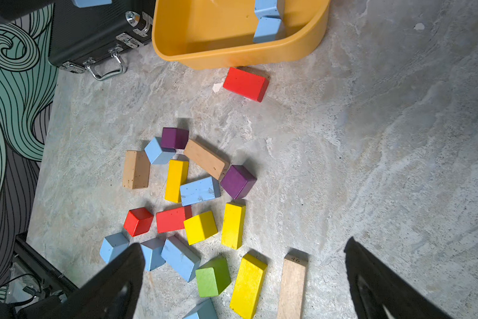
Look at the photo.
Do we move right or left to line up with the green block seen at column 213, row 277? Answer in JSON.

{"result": "left"}

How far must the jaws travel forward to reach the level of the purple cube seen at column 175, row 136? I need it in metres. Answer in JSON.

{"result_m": 0.212}

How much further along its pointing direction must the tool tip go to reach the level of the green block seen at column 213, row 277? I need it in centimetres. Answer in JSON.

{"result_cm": 8.9}

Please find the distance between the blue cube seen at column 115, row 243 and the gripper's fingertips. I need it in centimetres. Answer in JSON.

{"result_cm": 34.4}

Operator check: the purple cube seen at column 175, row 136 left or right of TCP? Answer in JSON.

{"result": "left"}

